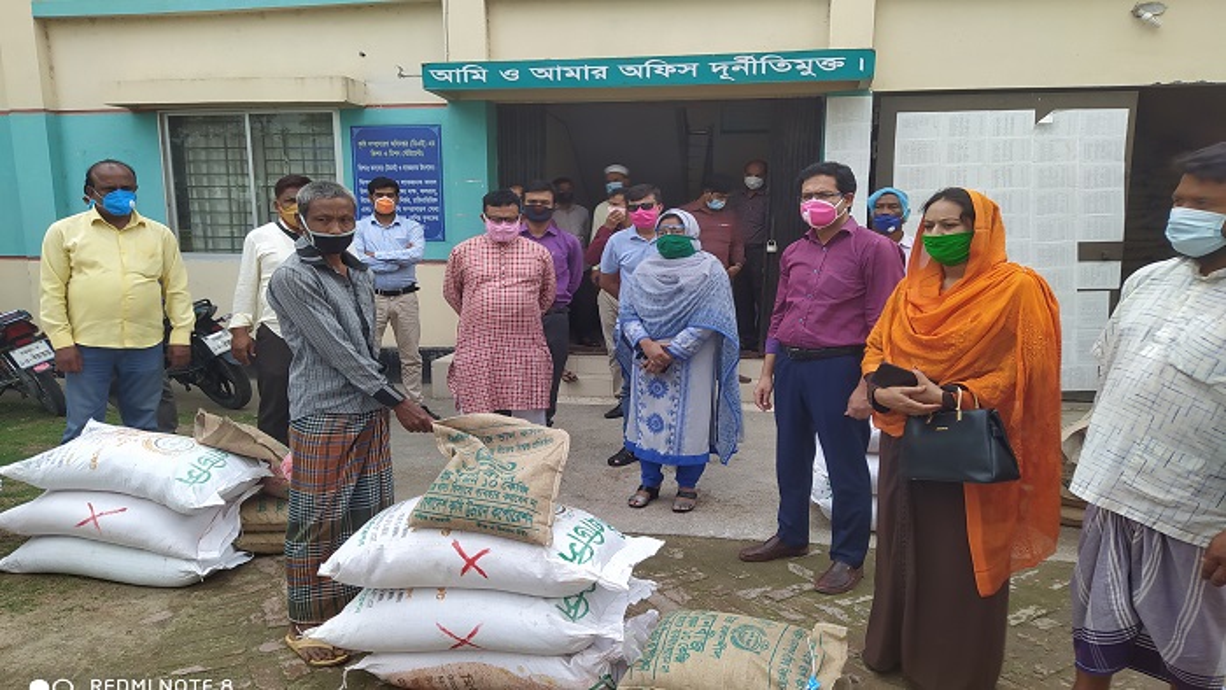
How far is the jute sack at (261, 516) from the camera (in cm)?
383.2
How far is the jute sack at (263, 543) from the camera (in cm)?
384.6
